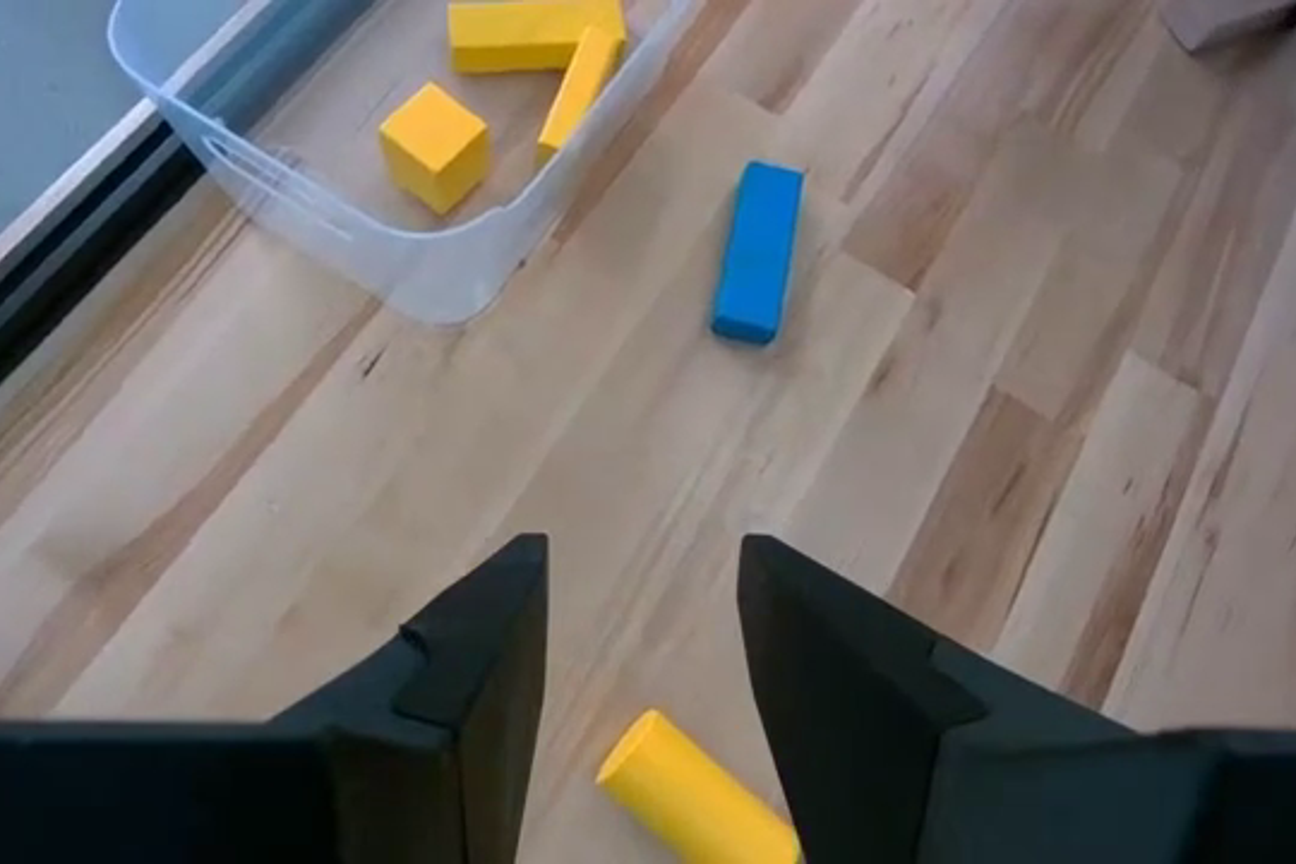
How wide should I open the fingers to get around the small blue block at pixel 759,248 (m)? roughly 0.027 meters
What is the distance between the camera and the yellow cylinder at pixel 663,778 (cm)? roughly 23.9 centimeters
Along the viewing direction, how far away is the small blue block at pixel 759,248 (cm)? roughly 31.0 centimeters
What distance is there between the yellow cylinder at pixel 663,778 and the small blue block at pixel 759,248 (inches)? roughly 7.9 inches
